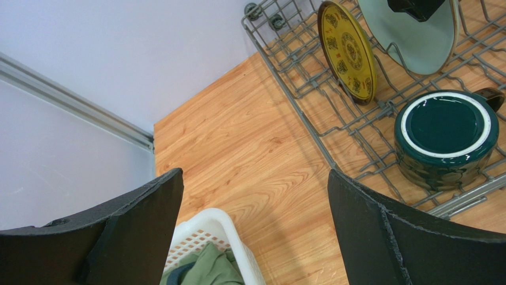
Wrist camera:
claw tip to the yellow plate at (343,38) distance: 28.6 cm.
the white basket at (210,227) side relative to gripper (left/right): Left.
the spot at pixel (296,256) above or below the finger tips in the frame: Below.
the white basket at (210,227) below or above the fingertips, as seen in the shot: Below.
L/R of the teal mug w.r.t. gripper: Right.
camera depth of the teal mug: 24.1 cm.
